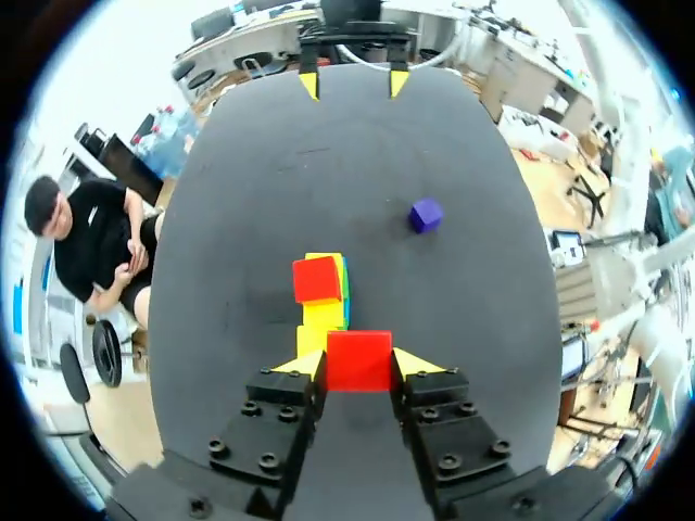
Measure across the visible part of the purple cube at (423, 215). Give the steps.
True span ≈ 4.4 cm
Opposite edges: (410, 222), (441, 207)
Span in the image = √((441 − 410)² + (222 − 207)²) = 34 px
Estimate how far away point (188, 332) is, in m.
0.260
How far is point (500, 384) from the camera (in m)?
0.232
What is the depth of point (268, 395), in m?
0.071
